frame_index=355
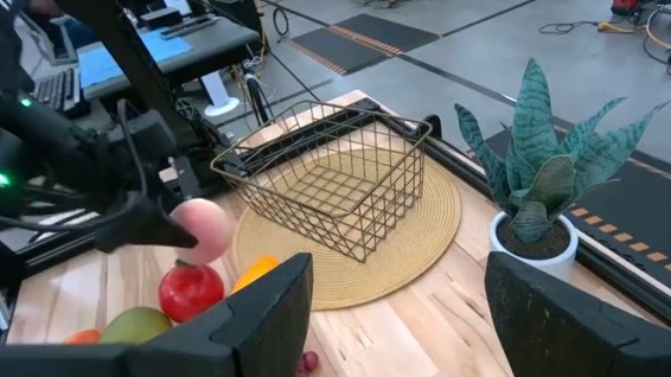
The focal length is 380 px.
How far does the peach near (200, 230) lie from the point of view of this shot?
44.3 cm.

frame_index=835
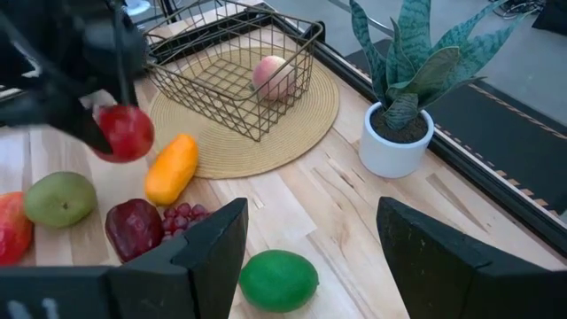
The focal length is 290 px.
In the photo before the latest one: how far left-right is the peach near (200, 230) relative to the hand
Left: 20.0 cm.

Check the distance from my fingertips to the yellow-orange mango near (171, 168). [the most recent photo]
35.4 cm.

